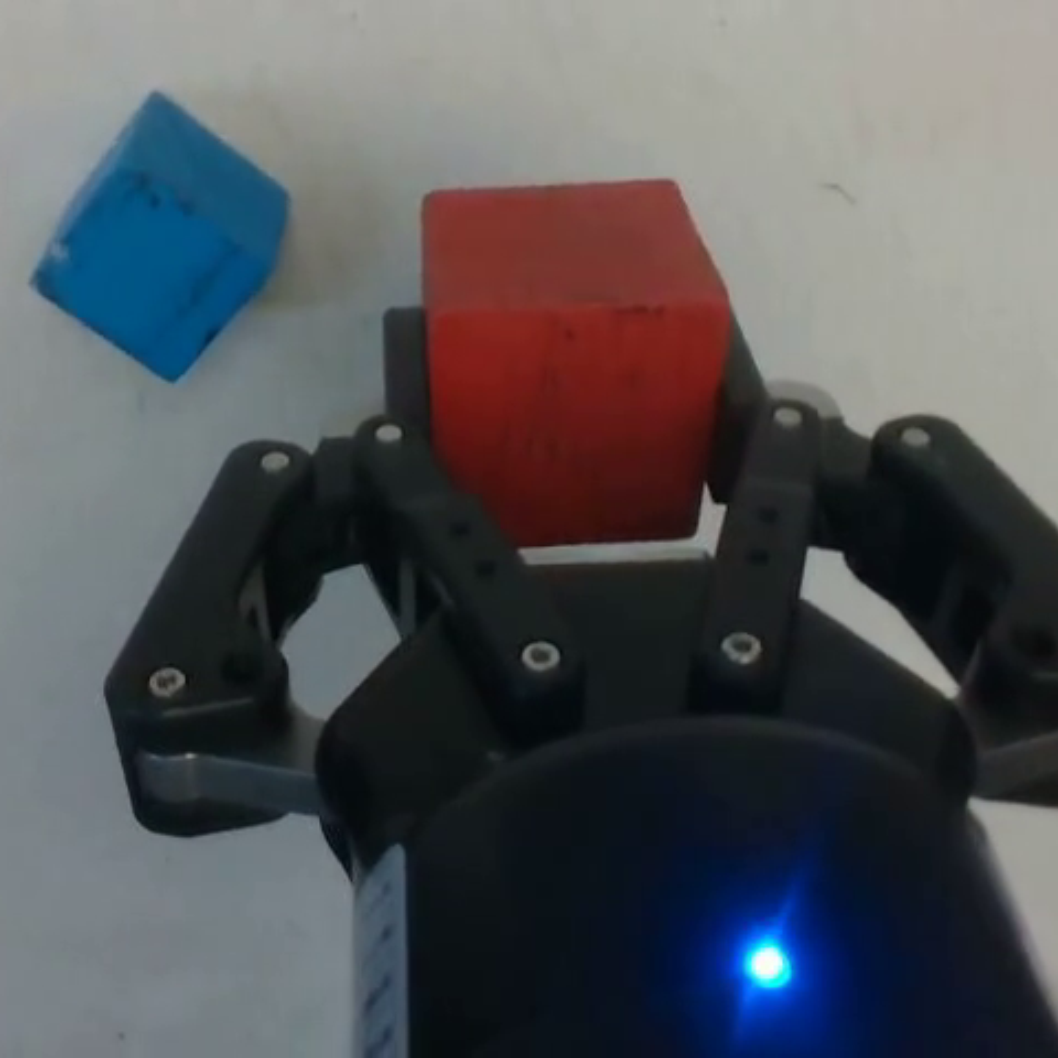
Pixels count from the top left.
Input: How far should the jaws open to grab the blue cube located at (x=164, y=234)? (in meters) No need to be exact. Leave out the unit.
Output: 0.05
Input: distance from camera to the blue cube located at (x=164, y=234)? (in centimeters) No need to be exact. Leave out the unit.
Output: 36
